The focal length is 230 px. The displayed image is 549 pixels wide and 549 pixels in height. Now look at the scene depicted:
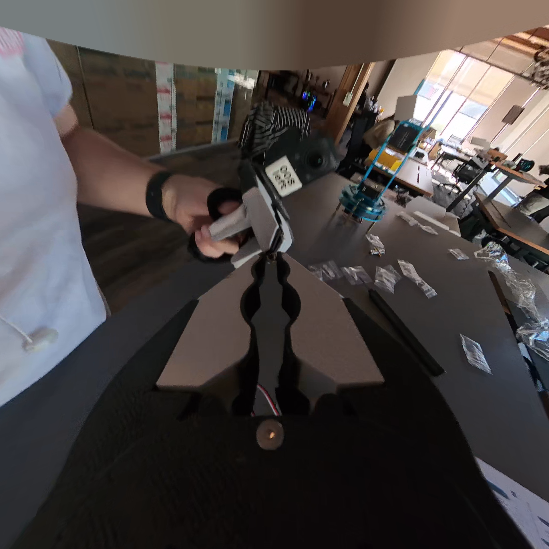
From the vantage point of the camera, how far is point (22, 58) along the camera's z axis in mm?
176

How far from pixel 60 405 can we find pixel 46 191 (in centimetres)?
17.7

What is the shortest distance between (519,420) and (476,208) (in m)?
3.496

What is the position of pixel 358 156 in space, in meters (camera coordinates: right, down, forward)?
(1.199, -1.678, 3.269)

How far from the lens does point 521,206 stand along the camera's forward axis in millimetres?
3318

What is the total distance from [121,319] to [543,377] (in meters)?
0.679

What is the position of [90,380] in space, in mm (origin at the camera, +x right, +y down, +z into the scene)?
(-169, 98, 212)

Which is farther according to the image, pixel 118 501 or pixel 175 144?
pixel 175 144

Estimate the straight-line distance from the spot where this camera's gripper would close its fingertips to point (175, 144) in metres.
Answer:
3.321

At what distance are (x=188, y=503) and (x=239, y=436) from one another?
13mm

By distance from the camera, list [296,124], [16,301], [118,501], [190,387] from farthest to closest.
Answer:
1. [296,124]
2. [16,301]
3. [190,387]
4. [118,501]

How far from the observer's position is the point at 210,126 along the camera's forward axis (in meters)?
3.182

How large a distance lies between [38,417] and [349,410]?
0.257 m

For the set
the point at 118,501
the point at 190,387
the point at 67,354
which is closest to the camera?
the point at 118,501

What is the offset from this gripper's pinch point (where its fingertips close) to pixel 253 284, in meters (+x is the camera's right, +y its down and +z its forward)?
(-0.008, 0.018, -0.048)

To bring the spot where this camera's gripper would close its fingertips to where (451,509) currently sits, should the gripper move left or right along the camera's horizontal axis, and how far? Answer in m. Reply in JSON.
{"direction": "right", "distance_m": 0.033}

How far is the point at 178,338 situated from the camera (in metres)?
0.078

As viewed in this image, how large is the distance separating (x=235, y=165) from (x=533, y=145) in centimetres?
631.2

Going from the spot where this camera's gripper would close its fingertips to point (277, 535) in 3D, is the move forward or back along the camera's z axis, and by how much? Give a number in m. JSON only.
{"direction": "back", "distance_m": 0.115}

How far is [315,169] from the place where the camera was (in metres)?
0.259

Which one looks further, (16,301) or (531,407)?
(531,407)

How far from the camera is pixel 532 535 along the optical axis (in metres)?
0.234

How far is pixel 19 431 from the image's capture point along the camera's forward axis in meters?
0.177

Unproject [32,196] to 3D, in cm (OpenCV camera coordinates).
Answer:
(-18.4, -5.9, 17.5)

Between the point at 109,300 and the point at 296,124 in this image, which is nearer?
the point at 109,300

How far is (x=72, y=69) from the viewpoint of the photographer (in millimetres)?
1669

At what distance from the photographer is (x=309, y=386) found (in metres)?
0.071
